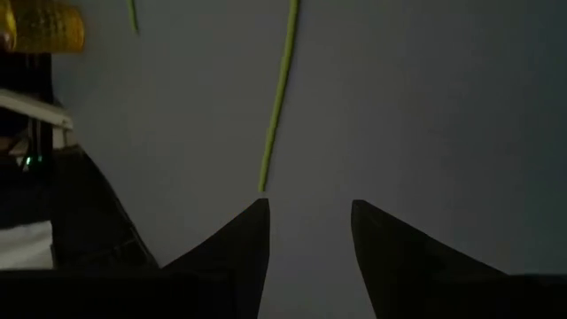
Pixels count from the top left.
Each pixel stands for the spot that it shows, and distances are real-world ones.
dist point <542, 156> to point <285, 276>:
0.171 m.
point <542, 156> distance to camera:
0.111 m.
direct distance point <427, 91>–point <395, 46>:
0.027 m.
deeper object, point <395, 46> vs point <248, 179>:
Point <248, 179>.
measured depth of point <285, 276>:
0.217 m.
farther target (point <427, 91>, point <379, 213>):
Point <427, 91>.
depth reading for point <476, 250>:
0.132 m.
